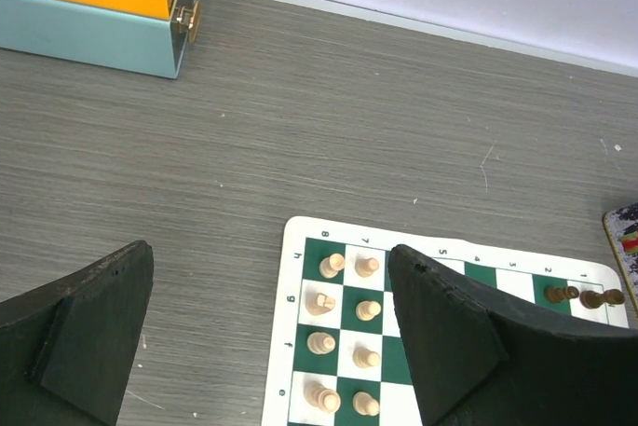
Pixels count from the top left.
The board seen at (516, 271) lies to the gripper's right.
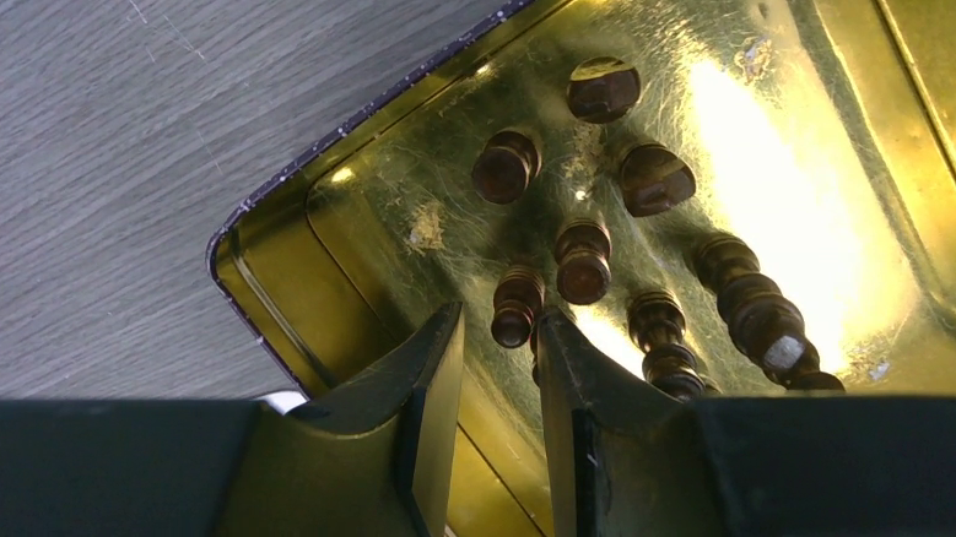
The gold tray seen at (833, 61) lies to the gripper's right.
